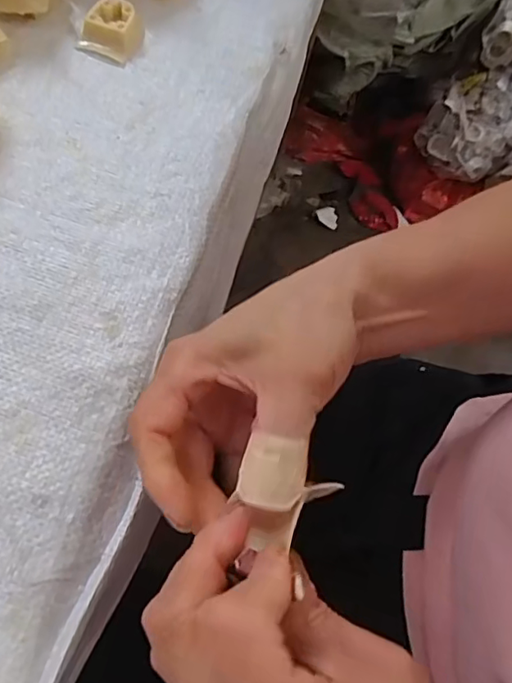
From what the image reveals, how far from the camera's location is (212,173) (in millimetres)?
336

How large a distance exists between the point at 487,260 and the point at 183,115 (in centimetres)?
20.7

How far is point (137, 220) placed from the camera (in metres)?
0.315

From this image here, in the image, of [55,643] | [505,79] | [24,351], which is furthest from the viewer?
[505,79]

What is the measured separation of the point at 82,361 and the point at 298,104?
3.628ft

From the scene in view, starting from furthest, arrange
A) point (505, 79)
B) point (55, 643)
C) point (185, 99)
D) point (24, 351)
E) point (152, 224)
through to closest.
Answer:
1. point (505, 79)
2. point (185, 99)
3. point (152, 224)
4. point (24, 351)
5. point (55, 643)

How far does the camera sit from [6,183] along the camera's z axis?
0.315 m

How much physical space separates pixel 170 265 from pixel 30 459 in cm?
12.7

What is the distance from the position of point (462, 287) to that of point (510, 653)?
0.155m

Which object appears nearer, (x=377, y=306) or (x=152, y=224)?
(x=377, y=306)

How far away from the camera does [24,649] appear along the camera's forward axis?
21.5 cm

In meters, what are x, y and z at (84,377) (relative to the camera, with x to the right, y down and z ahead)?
(-0.086, 0.018, 0.268)

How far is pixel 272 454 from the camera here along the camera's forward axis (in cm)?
18.9

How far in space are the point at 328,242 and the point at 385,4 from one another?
1.473 feet

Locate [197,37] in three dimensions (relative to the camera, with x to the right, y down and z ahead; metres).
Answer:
(-0.042, -0.215, 0.388)

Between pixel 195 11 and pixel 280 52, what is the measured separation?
7.0 centimetres

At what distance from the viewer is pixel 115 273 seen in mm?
298

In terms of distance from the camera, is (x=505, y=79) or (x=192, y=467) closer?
(x=192, y=467)

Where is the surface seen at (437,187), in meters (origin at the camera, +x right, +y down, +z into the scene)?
(0.377, -0.324, 1.220)

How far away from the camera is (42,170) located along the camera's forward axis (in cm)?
32.3

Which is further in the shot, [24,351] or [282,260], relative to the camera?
[282,260]

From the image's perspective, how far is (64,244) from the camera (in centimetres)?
30.2

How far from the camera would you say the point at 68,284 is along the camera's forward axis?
0.290m
